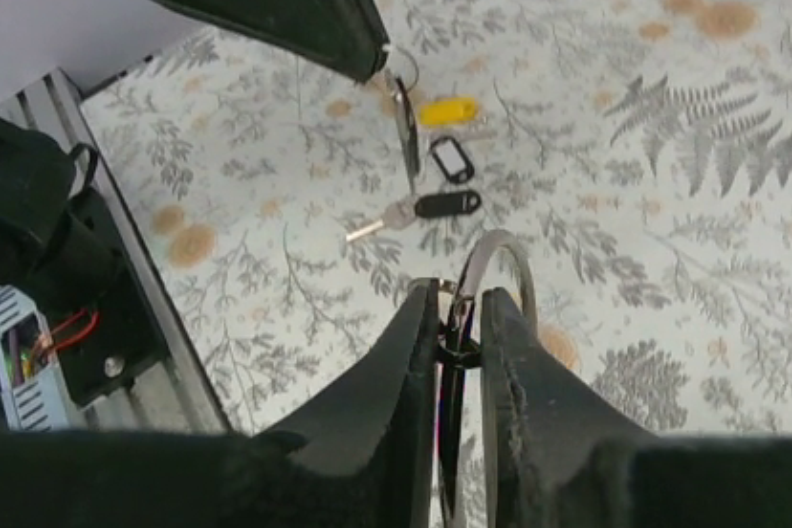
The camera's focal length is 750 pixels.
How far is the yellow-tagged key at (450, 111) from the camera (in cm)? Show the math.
Real size ≈ 4.7 cm
Edges: (419, 118), (476, 106)
Size in pixels = √((476 − 419)² + (118 − 106)²) = 58 px
Distance from the camera = focal length × real size ÷ size in pixels = 750 × 4.7 ÷ 58 = 60.8 cm
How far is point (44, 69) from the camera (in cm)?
75.3
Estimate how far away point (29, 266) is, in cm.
48.7
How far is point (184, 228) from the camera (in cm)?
58.4
